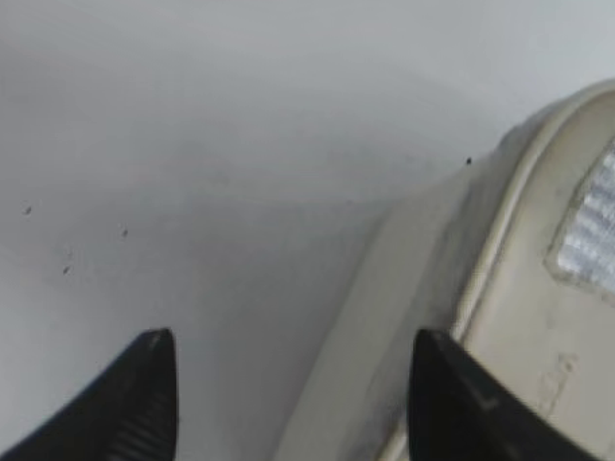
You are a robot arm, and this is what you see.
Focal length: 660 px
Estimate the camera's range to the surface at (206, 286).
The camera is 11.7 inches from the surface at (206, 286).

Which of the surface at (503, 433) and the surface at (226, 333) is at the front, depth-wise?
The surface at (503, 433) is closer to the camera.

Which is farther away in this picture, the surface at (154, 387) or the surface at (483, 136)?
The surface at (483, 136) is farther.

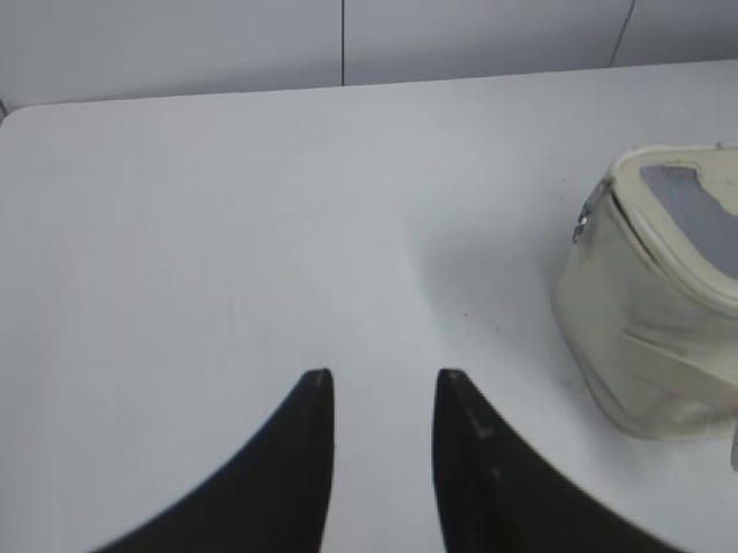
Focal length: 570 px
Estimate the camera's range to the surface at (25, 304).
The camera is 18.2 inches from the surface at (25, 304).

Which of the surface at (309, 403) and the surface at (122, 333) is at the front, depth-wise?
The surface at (309, 403) is closer to the camera.

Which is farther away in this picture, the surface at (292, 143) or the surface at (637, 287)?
The surface at (292, 143) is farther.

